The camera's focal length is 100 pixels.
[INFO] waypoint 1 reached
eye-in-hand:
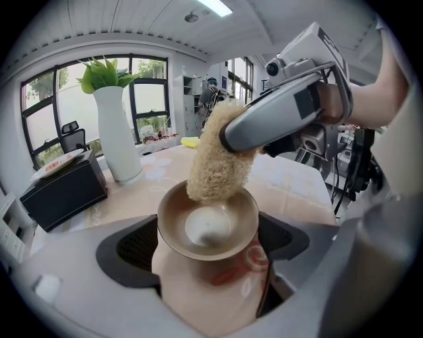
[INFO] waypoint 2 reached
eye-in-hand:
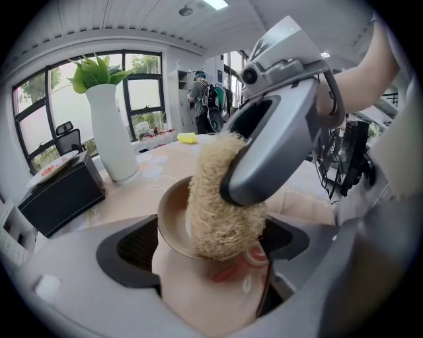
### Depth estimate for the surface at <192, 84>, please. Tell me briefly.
The surface at <192, 84> sits about 184 centimeters away.

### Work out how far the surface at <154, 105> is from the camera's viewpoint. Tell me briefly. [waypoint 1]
Approximately 209 centimeters.

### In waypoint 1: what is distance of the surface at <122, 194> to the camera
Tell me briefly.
Its depth is about 17 centimeters.

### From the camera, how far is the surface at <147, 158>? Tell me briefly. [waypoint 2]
It's 32 centimeters away.

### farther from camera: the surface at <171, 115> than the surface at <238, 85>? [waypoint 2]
No

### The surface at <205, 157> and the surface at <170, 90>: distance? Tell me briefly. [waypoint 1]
They're about 300 centimeters apart.

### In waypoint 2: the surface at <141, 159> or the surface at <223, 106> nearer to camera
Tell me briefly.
The closer one is the surface at <141, 159>.

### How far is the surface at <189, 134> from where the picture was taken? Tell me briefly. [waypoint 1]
Depth: 234 centimeters.

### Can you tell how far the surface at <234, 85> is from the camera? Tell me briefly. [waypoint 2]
About 422 centimeters from the camera.

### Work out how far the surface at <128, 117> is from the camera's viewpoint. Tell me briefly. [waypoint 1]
About 172 centimeters.

